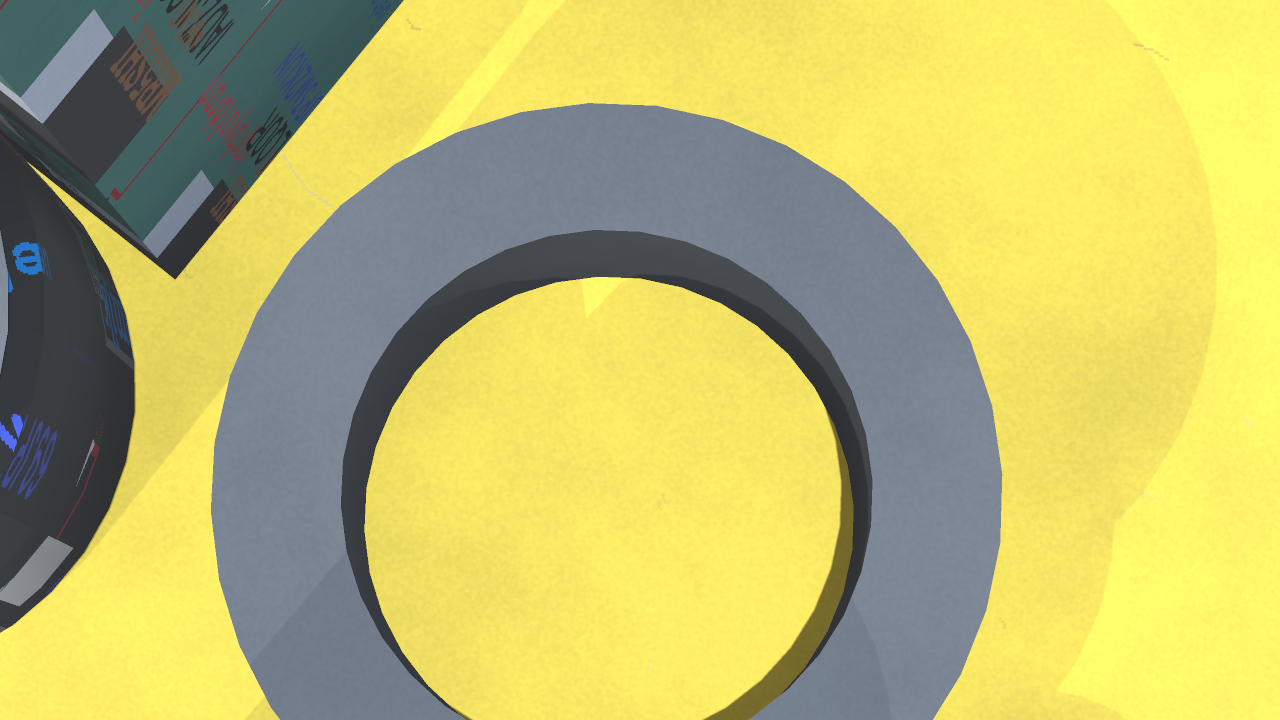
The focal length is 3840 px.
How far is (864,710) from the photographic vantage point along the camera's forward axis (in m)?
0.55

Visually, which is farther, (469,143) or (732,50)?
(732,50)

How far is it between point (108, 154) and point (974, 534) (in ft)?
0.44

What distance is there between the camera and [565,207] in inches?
21.78

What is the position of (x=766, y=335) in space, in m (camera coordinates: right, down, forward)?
(0.020, -0.004, 0.600)

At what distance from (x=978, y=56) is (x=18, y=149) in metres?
0.15

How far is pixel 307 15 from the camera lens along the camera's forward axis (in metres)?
0.55

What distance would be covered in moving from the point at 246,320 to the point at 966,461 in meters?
0.12

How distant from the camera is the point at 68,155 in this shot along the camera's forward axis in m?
0.49

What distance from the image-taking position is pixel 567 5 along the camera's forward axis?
606 mm

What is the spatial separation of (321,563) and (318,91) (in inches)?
3.39

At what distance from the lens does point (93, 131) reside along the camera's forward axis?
490mm

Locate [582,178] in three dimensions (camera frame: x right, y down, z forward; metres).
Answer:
(-0.008, -0.026, 0.554)

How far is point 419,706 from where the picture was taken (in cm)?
54.5

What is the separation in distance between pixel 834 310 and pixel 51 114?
0.13 m

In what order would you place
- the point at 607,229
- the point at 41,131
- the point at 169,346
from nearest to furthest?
1. the point at 41,131
2. the point at 607,229
3. the point at 169,346

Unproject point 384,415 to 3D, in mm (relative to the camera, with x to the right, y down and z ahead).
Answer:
(-39, 9, 592)

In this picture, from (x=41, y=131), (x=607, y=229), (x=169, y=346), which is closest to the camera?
(x=41, y=131)

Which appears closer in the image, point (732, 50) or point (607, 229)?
point (607, 229)

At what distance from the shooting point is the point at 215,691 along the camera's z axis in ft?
1.95

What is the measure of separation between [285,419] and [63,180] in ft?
0.17

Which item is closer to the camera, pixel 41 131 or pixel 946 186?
pixel 41 131

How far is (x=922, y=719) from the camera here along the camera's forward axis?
545 mm
